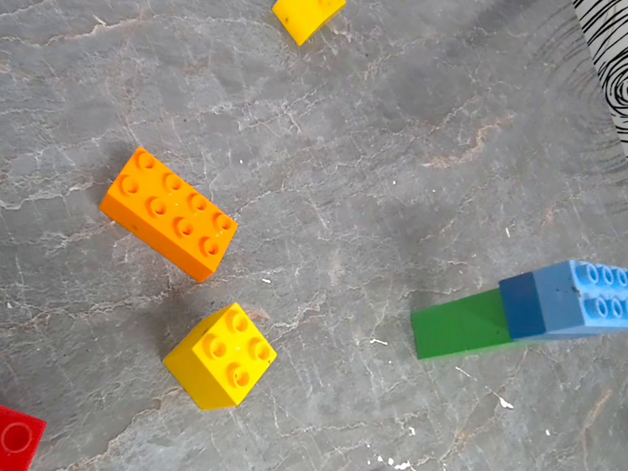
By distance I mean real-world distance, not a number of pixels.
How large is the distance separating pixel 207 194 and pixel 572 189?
0.461 m

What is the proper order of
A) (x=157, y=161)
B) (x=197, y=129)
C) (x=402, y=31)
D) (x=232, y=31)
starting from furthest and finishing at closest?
1. (x=402, y=31)
2. (x=232, y=31)
3. (x=197, y=129)
4. (x=157, y=161)

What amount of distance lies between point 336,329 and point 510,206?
25.8 centimetres

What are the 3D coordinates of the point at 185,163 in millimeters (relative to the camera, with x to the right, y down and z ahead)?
(-75, -38, 264)

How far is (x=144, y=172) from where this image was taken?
0.734 feet

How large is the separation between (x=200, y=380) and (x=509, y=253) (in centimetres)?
33.5

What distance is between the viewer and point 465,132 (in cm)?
46.6

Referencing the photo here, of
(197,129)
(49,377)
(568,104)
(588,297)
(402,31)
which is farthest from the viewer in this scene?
(568,104)

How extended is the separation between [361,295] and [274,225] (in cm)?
7.6

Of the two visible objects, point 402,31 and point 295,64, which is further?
point 402,31

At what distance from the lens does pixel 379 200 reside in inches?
14.14

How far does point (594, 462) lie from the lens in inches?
16.83

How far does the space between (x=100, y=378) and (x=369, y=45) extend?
1.083 ft

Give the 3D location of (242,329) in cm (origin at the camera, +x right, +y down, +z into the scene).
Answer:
(-3.3, 4.1, 20.8)

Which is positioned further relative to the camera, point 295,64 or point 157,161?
point 295,64

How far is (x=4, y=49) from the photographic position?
219 mm

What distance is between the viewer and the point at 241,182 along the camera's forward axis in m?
0.284

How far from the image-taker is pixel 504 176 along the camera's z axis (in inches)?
19.06

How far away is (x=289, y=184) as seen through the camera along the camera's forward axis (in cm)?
30.8

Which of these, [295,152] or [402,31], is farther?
[402,31]

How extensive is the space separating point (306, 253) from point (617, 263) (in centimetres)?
44.9

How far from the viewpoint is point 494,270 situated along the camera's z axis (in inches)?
16.69

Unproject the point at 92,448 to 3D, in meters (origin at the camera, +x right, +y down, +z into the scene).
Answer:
(-0.097, 0.087, 0.186)
